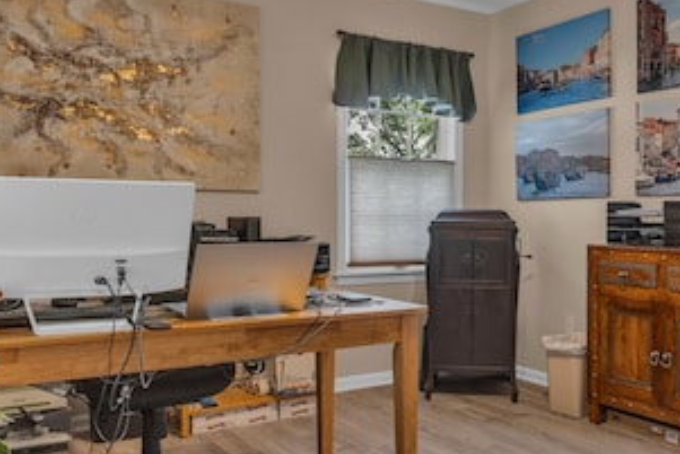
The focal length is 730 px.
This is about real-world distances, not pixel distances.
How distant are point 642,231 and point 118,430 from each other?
2744 mm

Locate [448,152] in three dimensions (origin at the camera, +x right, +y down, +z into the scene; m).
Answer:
(0.77, -0.53, 5.09)

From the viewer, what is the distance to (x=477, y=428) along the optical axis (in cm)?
383

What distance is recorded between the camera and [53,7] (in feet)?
12.3

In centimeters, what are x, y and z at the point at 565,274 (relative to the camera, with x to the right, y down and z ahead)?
(146, 30, 457)

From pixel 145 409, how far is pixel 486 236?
245 centimetres

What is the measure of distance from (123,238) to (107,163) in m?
1.92

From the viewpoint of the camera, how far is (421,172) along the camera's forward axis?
497 cm

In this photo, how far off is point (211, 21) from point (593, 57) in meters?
2.27

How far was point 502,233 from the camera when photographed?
14.4ft

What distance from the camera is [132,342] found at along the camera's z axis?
6.81 ft

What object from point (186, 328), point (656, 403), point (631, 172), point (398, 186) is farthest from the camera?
point (398, 186)

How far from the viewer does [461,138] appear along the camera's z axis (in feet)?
16.7

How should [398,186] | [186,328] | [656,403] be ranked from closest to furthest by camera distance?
1. [186,328]
2. [656,403]
3. [398,186]

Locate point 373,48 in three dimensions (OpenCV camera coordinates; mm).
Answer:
(228, -1138, 4644)

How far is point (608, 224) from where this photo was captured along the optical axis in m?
4.02

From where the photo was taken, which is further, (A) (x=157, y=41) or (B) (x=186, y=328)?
(A) (x=157, y=41)

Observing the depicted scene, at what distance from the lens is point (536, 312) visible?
4781 mm

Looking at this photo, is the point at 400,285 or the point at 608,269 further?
the point at 400,285

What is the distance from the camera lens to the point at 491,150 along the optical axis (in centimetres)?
516

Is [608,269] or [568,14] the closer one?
[608,269]

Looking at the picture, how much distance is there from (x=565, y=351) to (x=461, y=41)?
89.7 inches

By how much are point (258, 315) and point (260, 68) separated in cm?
238
